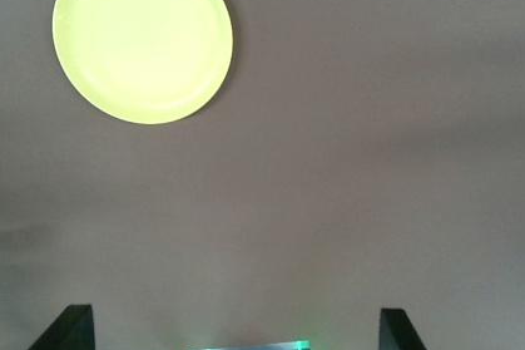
how much further does the gripper need to advance to be level with the yellow plate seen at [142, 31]
Answer in a sentence. Answer: The yellow plate is 0.363 meters ahead.
Am I to the right of the yellow plate, meaning I should slide left? Answer: Yes
